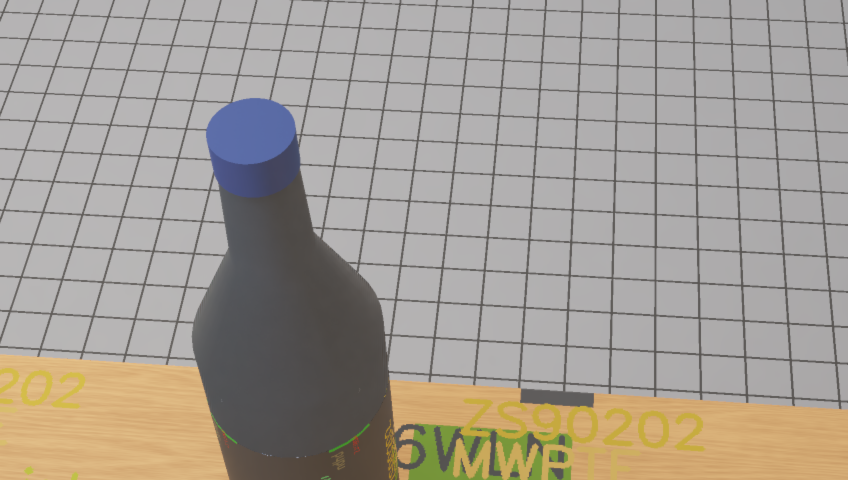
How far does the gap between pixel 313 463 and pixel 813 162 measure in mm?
1352

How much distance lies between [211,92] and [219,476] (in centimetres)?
123.4

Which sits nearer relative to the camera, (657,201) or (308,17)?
(657,201)

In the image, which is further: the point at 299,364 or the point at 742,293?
the point at 742,293

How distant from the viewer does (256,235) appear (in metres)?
0.51

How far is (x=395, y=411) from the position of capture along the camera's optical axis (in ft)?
2.53

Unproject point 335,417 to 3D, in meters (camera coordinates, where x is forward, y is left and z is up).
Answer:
(0.571, 0.034, -0.069)

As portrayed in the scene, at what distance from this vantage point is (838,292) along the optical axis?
1697mm

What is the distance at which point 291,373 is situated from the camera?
549mm

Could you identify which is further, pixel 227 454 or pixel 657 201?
pixel 657 201

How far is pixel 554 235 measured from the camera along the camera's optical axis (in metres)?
1.76

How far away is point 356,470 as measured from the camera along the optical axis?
60.9 centimetres

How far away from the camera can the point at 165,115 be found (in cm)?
190.8

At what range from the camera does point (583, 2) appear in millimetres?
2013

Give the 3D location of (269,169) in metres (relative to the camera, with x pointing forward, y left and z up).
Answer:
(0.485, 0.051, 0.023)

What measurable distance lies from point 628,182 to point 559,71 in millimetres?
208

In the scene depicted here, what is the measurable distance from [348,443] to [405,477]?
0.536 ft
